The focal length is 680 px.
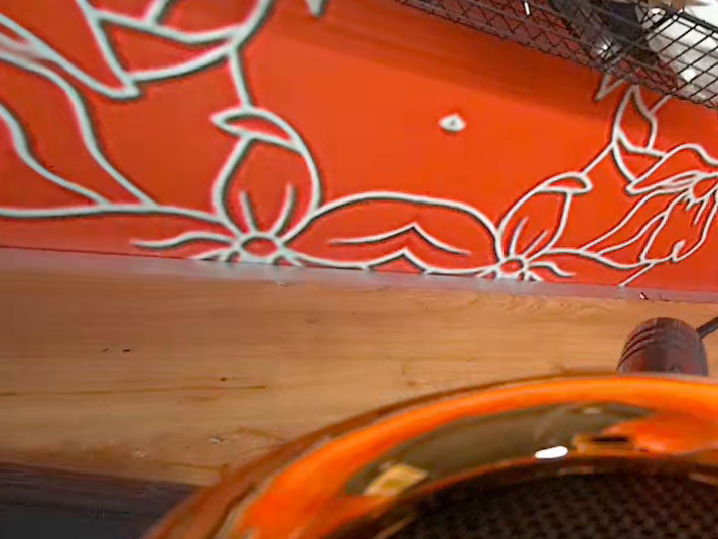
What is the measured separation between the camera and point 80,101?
500 mm

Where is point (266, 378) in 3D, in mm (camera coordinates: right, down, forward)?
(-55, 69, 503)

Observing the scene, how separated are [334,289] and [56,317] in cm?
17.3

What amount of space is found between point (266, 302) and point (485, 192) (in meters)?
0.199

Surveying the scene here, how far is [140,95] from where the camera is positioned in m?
0.502

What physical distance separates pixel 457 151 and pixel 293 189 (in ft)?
0.420

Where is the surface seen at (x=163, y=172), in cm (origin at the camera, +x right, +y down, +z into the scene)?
(-11.8, -5.8, 53.9)

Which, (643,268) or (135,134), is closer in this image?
(135,134)

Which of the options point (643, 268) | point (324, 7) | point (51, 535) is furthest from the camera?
point (643, 268)

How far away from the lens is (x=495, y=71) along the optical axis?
1.731ft

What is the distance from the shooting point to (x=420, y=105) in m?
0.537

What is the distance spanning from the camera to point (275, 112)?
52.2 centimetres

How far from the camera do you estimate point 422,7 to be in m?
0.462

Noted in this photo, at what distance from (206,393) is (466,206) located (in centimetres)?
25.7

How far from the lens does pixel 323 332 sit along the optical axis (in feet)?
1.788

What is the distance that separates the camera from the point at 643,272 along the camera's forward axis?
0.728 meters

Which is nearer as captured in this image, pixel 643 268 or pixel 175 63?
pixel 175 63

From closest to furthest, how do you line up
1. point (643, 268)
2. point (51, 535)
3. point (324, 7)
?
point (51, 535)
point (324, 7)
point (643, 268)

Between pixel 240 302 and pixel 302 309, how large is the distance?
4.2 cm

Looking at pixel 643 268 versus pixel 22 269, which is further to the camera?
pixel 643 268

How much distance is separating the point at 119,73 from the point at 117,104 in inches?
0.80

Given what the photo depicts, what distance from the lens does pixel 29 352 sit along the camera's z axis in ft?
1.573

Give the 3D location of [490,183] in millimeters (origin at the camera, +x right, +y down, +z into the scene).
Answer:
(115, -71, 598)
